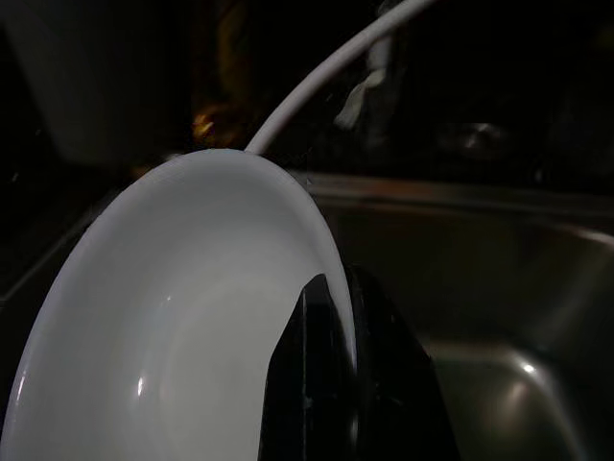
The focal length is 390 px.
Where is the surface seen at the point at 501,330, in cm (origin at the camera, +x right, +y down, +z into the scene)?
(20.1, 11.3, 39.6)

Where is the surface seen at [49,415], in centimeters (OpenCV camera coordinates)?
(-9.0, 6.8, 13.3)

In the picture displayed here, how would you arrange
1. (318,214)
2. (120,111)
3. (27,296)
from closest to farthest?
(318,214) < (27,296) < (120,111)

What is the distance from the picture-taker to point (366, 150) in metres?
0.378

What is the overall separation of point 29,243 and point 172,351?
7.85 inches

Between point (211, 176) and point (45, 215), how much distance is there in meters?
0.242

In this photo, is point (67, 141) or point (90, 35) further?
point (67, 141)

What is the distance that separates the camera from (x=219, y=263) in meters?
0.149

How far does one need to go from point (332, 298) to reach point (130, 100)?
0.303 metres

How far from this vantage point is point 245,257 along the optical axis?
0.142m

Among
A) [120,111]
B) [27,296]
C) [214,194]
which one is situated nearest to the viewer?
[214,194]

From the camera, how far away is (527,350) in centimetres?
38.9

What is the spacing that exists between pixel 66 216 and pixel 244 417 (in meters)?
0.266

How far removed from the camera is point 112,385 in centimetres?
14.7

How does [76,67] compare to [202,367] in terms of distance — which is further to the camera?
[76,67]

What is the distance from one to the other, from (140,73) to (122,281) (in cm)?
22.2

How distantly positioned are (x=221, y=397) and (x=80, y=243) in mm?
77

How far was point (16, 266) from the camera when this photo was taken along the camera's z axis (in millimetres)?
265

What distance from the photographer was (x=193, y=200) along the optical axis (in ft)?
0.456

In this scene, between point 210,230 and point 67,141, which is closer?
point 210,230

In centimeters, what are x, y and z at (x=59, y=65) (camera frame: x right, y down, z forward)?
(-18.6, -11.6, 28.9)

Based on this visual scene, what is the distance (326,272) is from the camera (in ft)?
0.278

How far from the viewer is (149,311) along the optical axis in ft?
0.513
